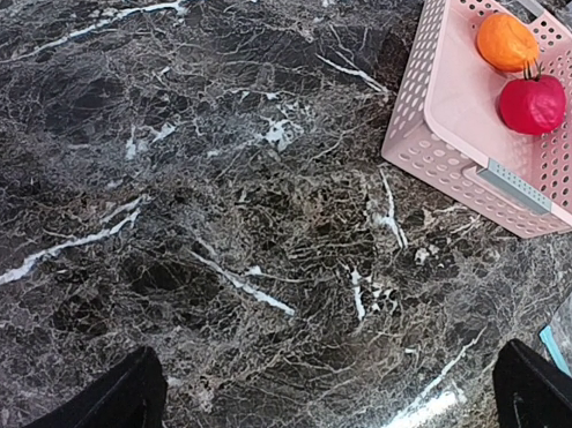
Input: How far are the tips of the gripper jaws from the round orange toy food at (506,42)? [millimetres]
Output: About 433 mm from the round orange toy food at (506,42).
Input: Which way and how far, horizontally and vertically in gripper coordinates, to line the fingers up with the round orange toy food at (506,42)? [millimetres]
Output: The alignment correction needed for the round orange toy food at (506,42) in the end effector's frame is 211 mm right and 47 mm up.
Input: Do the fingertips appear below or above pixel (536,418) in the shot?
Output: The fingertips appear above pixel (536,418) in the shot.
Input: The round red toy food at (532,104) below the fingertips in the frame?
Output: No.
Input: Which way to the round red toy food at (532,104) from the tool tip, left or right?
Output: Right, I think.
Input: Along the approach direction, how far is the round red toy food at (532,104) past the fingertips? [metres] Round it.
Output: Roughly 0.31 m ahead of the tips.
